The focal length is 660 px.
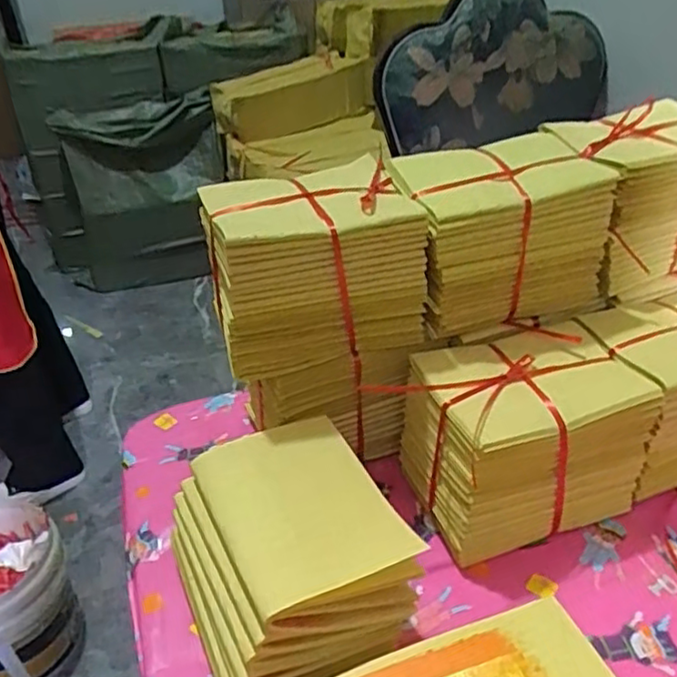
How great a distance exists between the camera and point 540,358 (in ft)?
1.769

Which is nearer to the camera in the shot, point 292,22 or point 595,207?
point 595,207

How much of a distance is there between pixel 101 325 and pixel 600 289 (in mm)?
2135

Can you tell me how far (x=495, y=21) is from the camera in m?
1.132

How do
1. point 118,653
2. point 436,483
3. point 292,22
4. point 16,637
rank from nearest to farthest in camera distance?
1. point 436,483
2. point 16,637
3. point 118,653
4. point 292,22

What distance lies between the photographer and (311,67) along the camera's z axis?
78.92 inches

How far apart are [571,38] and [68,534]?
1483 mm

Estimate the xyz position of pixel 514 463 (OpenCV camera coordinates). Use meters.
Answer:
(0.128, 0.091, 0.479)

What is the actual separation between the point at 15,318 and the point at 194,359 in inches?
24.08

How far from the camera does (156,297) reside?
7.743 feet

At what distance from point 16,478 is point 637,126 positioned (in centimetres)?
158.7

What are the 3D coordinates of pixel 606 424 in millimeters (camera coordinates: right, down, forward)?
(202, 65, 496)

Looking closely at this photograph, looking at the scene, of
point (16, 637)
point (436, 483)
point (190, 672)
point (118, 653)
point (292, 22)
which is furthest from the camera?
point (292, 22)

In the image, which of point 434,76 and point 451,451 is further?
point 434,76

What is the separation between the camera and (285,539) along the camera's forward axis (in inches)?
16.53

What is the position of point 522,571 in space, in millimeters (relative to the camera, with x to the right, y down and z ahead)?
(146, 185, 521)

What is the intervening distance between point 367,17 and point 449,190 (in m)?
1.709

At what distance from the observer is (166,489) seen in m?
0.608

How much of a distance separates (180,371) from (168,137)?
85.8cm

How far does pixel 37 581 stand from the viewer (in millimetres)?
1126

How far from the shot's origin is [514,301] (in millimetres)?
568

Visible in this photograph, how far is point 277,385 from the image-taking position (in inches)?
21.42

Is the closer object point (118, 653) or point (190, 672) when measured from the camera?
point (190, 672)
